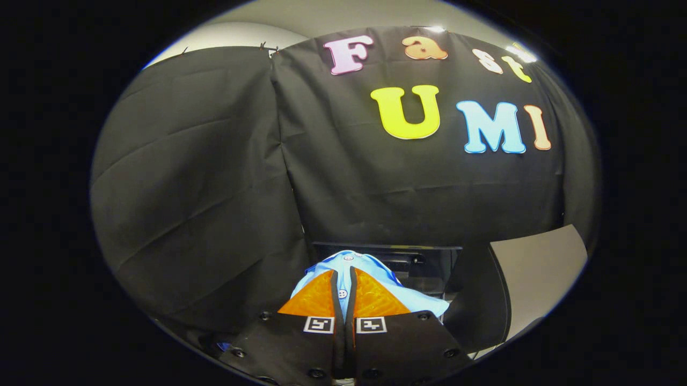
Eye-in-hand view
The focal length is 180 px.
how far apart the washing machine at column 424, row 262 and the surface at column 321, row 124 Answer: ~76.1 centimeters
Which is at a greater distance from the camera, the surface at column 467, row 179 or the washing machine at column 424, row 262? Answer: the surface at column 467, row 179
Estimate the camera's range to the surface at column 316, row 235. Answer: ~92.0 centimeters
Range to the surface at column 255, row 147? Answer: ~66.0 centimeters
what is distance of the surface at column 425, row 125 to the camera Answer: ~70.1 centimeters
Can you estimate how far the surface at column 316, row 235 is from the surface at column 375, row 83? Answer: ~94.8 centimeters
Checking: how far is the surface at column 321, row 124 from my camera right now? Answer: ~75.2 centimeters
